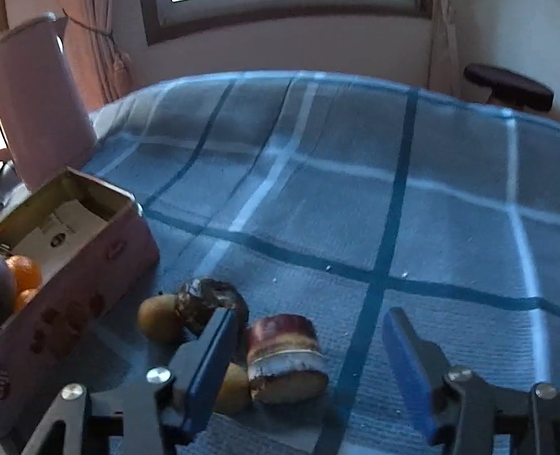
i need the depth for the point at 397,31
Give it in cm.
about 157.2 centimetres
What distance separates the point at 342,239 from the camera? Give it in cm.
about 20.7 centimetres
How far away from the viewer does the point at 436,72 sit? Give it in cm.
about 189.2 centimetres
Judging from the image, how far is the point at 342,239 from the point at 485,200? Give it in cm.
about 13.4 centimetres
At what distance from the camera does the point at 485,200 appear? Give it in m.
about 0.219 metres
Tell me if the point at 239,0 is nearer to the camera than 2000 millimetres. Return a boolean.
true
